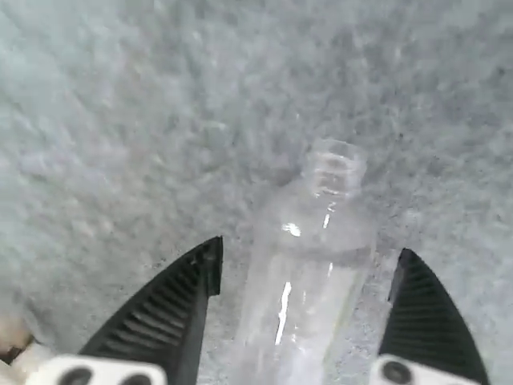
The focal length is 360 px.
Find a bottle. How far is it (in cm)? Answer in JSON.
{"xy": [313, 254], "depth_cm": 15.0}
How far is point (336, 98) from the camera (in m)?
0.13
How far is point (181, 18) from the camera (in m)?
0.13
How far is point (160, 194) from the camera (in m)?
0.15
